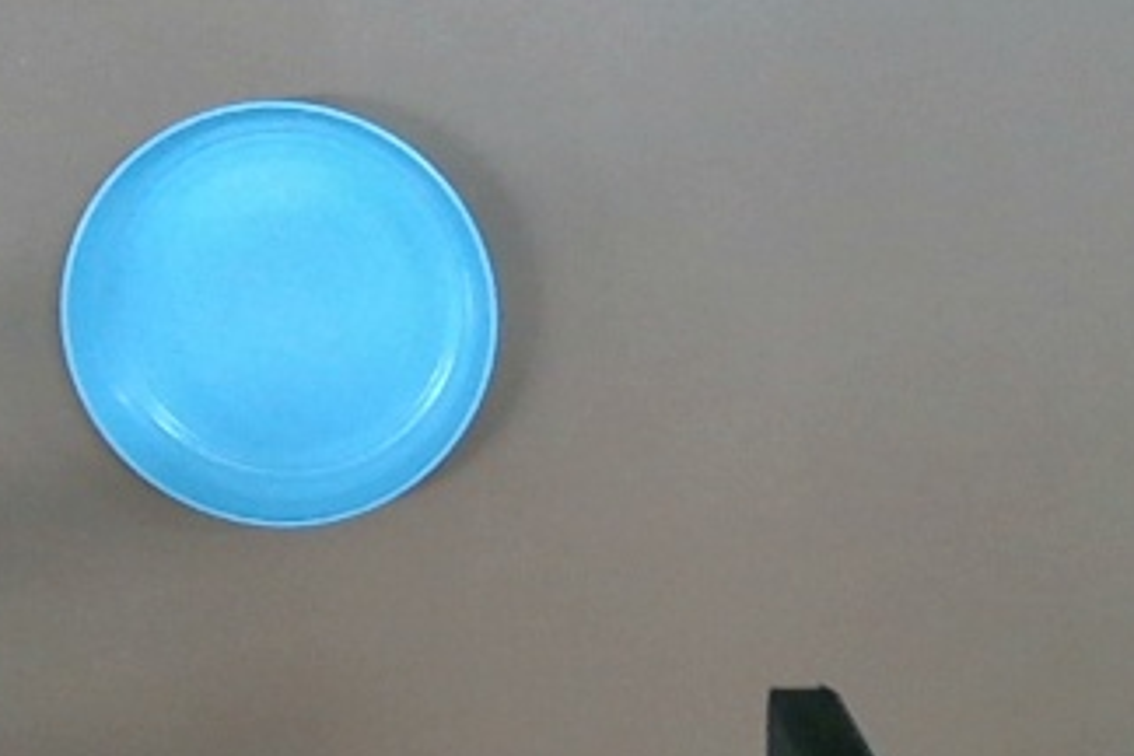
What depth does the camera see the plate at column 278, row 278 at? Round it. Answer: Approximately 63 cm.
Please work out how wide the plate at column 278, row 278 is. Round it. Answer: It's about 20 cm across.
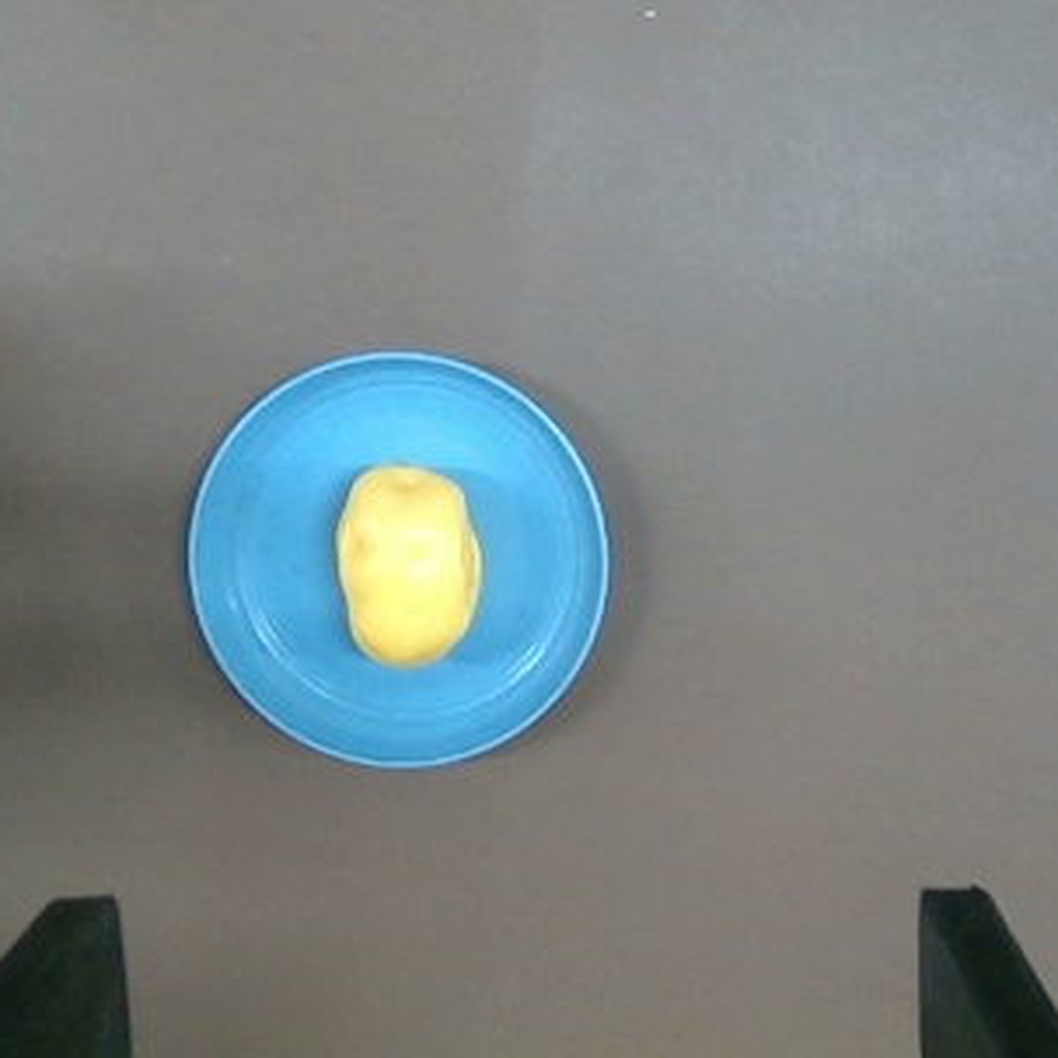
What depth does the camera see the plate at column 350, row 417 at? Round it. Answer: Approximately 65 cm.
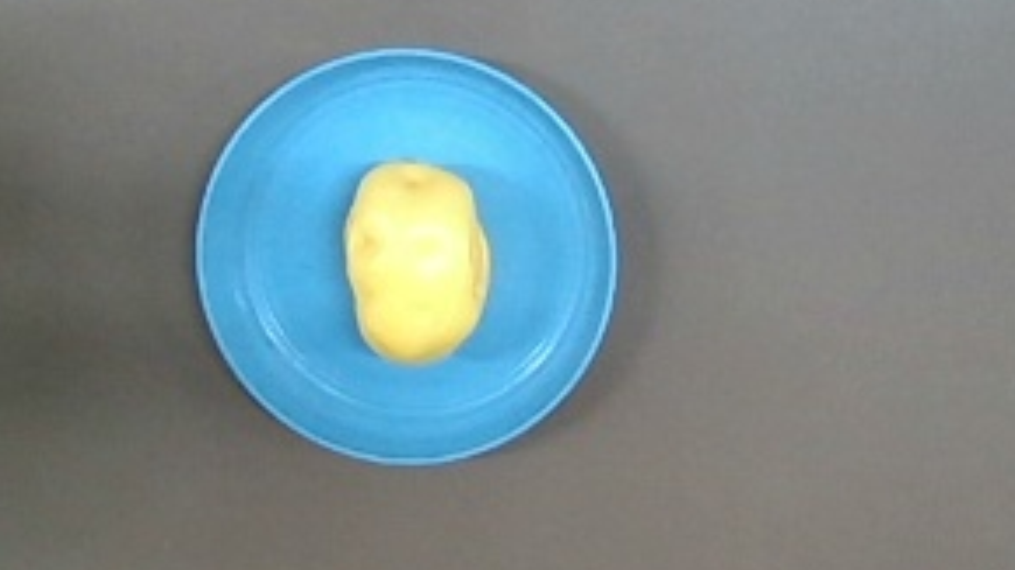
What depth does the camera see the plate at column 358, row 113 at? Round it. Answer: Approximately 65 cm.
